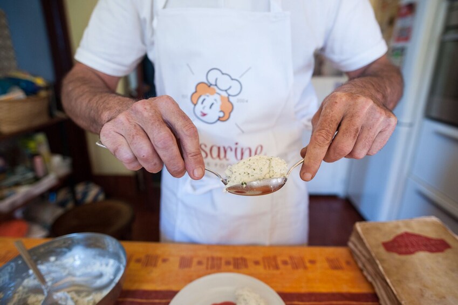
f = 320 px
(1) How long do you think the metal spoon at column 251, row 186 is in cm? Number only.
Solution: 19.0
